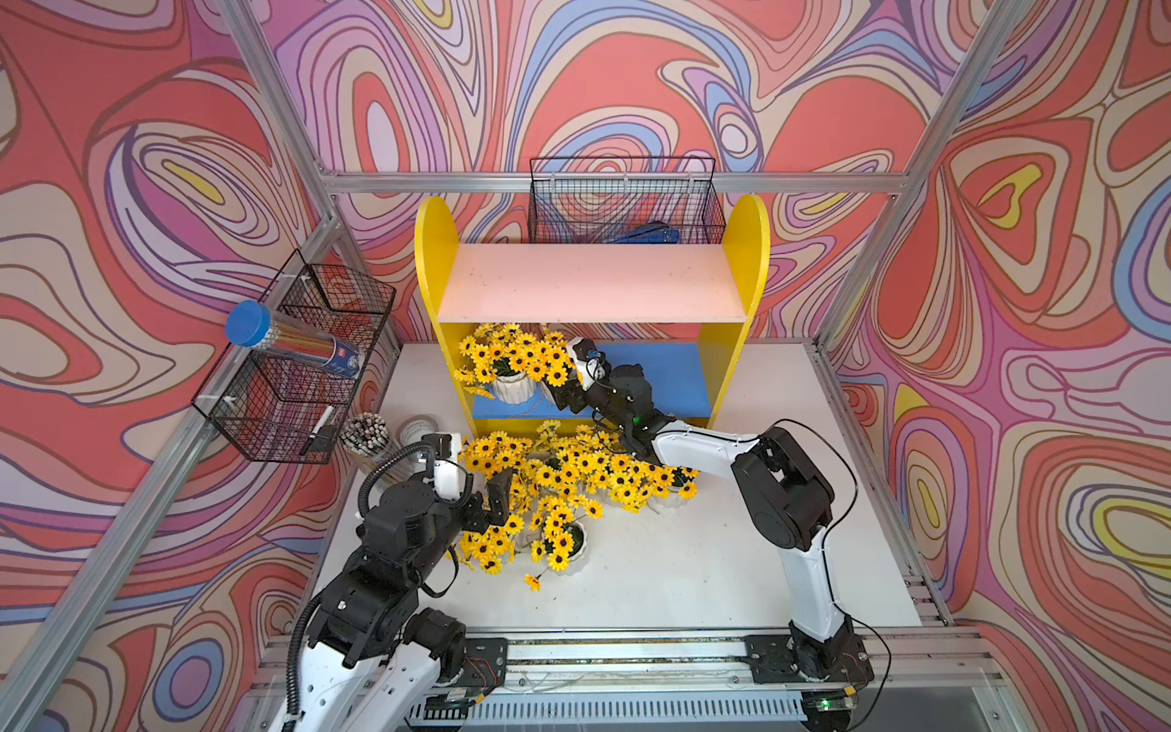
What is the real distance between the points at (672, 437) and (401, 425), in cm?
63.9
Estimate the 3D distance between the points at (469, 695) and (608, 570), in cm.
30.0
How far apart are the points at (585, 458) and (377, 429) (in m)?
0.389
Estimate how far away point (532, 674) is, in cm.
73.8
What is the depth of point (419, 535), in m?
0.489
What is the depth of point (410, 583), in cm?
49.0
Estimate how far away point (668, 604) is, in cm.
82.0
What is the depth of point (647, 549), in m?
0.869
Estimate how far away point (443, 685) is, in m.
0.717
